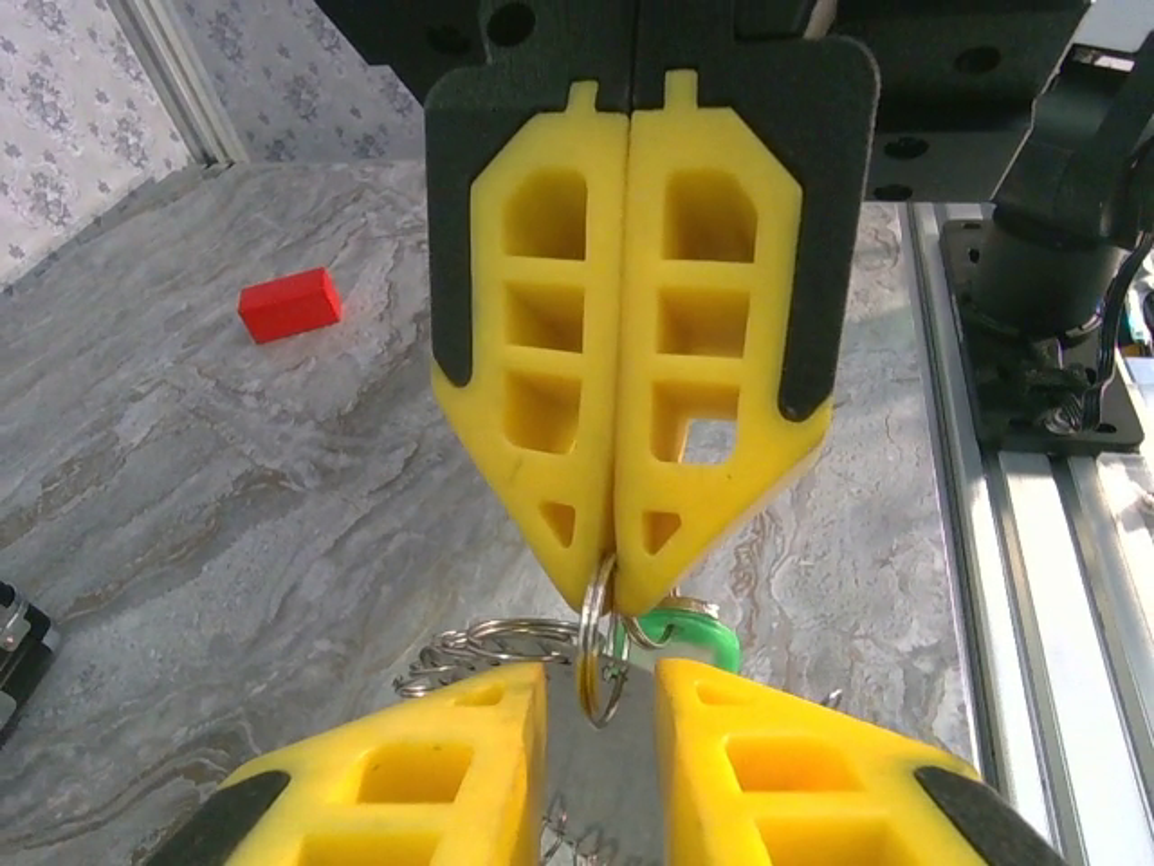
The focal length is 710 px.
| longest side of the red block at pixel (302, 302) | 2.5 in |
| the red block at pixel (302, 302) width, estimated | 1.5 in |
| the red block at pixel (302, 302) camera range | 18.9 in |
